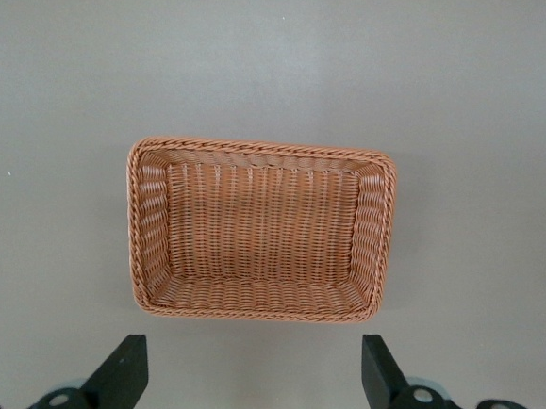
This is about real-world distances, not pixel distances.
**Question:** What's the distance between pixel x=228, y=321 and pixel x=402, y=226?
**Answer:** 0.304 metres.

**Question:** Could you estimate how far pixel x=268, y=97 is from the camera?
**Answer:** 0.501 metres.

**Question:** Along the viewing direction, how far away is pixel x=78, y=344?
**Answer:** 0.574 metres.

